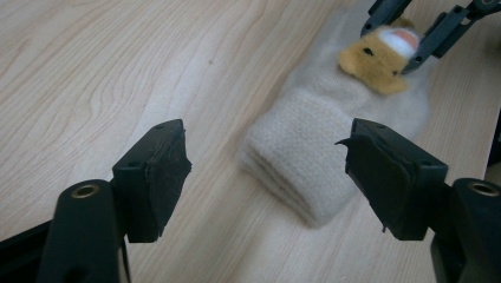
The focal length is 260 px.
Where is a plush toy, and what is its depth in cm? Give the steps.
Pixel: (375, 58)
Endpoints: (347, 47), (406, 64)
Apparent span = √((406 − 347)² + (64 − 47)²) = 61 px
Actual span ≈ 3.4 cm
Depth = focal length × actual span ÷ apparent span = 260 × 3.4 ÷ 61 = 14.5 cm
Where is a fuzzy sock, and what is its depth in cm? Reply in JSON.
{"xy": [291, 156], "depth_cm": 16.8}
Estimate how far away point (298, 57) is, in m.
0.221
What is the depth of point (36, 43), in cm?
19.2
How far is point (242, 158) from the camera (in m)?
0.170
